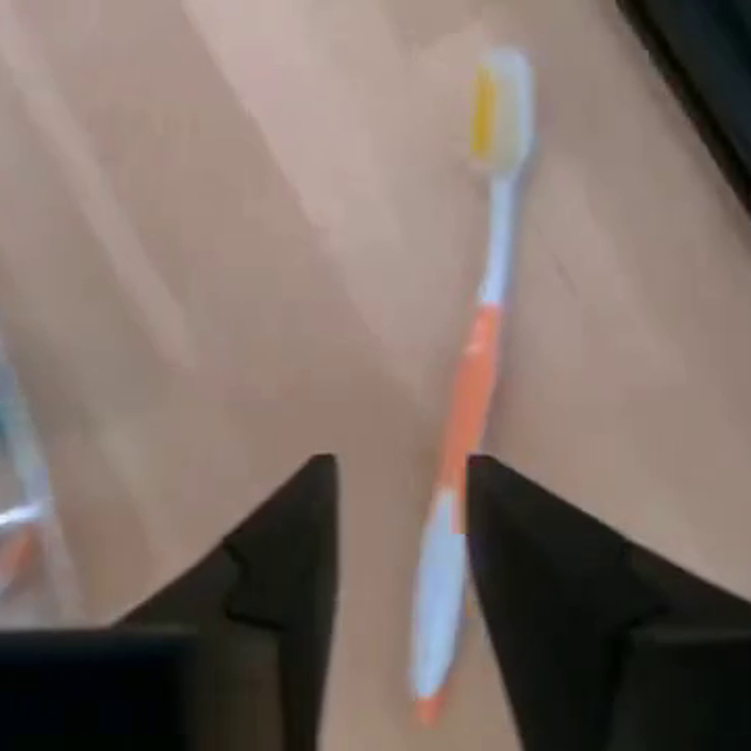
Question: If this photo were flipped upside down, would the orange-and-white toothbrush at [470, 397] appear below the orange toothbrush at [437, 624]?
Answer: yes

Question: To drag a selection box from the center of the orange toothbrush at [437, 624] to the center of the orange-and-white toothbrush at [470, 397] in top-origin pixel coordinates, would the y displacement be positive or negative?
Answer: negative

